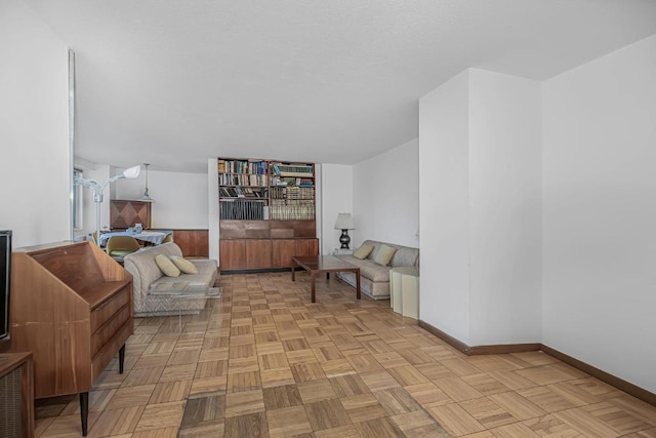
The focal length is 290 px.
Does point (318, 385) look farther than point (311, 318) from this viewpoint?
No

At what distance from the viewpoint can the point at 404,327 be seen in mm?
3070

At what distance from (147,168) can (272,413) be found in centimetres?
749

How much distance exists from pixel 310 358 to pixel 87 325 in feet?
5.09

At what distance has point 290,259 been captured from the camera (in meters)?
6.29

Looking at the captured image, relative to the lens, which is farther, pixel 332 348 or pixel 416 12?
pixel 332 348

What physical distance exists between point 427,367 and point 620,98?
7.88 ft

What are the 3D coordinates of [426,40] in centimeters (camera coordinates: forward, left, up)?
(203, -69, 125)

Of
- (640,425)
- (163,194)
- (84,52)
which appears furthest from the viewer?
(163,194)

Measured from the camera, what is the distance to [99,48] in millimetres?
2145

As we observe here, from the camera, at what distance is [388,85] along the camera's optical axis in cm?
276

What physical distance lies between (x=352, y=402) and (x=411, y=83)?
2657 mm

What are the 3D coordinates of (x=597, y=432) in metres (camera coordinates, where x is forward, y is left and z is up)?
(1.59, -1.47, -1.17)

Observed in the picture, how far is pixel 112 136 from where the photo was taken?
4.48 meters

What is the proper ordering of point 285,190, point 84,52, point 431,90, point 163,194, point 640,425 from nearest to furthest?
point 640,425
point 84,52
point 431,90
point 285,190
point 163,194

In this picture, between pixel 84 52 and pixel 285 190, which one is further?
pixel 285 190

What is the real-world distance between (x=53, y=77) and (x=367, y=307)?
366 centimetres

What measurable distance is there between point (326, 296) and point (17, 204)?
334 cm

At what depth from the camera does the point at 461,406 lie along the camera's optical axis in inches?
70.7

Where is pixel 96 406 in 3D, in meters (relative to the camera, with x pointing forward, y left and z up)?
(1.76, 1.40, -1.13)

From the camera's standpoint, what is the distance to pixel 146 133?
14.1ft

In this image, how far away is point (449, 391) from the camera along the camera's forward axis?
1.96m

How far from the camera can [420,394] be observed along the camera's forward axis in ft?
6.30
